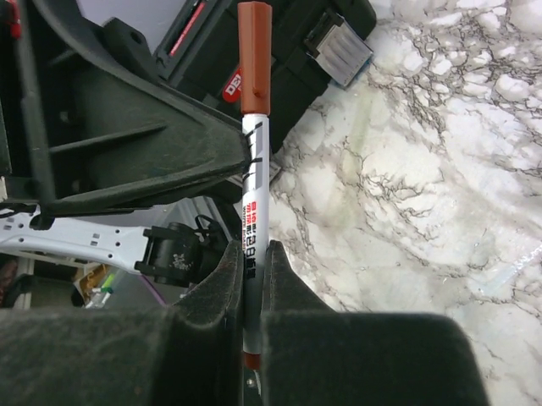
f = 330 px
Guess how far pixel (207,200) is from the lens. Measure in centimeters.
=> About 67.6cm.
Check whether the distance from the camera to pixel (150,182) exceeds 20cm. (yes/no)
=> no
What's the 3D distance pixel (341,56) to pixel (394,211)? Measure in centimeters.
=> Best guess: 24.4cm.
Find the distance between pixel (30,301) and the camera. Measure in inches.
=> About 91.8in.
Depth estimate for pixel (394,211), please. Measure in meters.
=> Roughly 0.394m.
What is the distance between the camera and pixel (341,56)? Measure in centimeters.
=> Pixel (341,56) sits about 48.0cm away.
